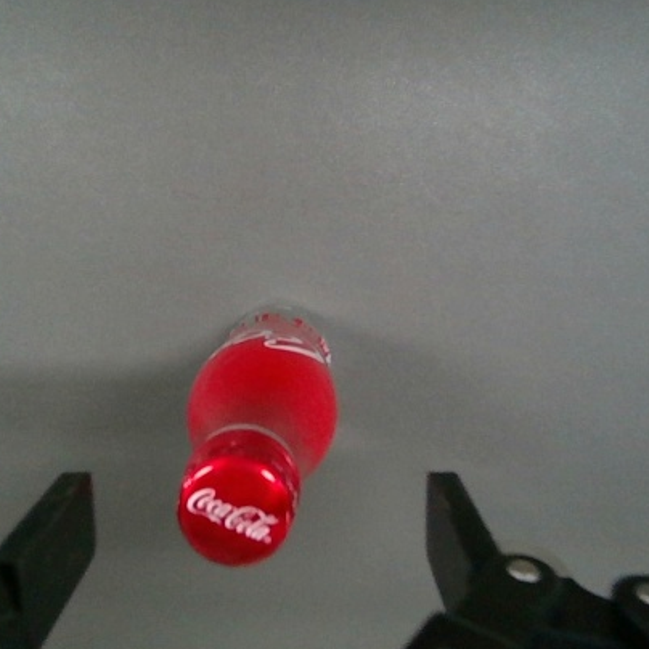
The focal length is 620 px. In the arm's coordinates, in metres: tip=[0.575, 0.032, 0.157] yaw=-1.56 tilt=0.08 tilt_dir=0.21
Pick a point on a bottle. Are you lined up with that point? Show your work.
Bottle: at (261, 402)
Spot straight below the gripper: (252, 488)
Offset right in the picture ≈ -0.001 m
Offset up in the picture ≈ 0.011 m
Picture right, in the arm's axes = (cos(yaw), sin(yaw)) = (cos(-1.56), sin(-1.56)) = (0.011, -1.000)
Picture up, in the arm's axes = (-sin(yaw), cos(yaw)) = (1.000, 0.011)
Move = offset right × picture right + offset up × picture up = -0.001 × (0.011, -1.000) + 0.011 × (1.000, 0.011) = (0.011, 0.001) m
Target = tip + move = (0.575, 0.032) + (0.011, 0.001) = (0.586, 0.033) m
Length of the move = √(0.011² + 0.001²) = 0.011 m
Lined up (within 0.02 m)? 0.011 < 0.02, so yes
